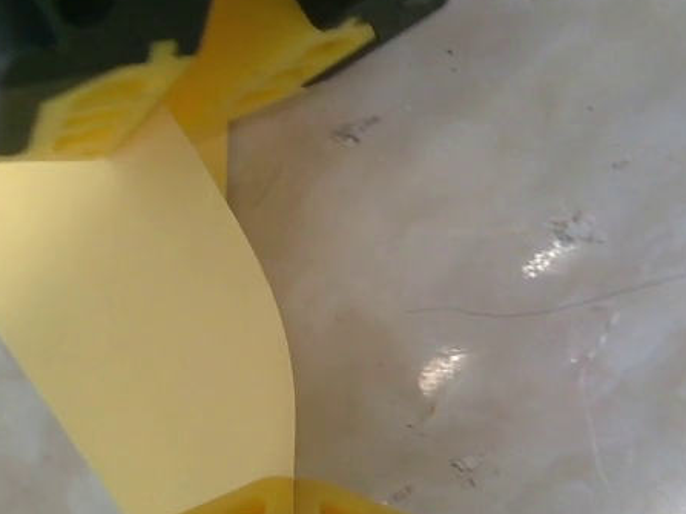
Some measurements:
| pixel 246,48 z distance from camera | 11.5 centimetres |
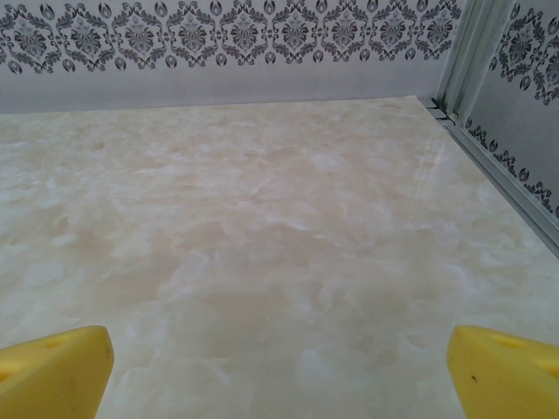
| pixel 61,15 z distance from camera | 35.6 centimetres |
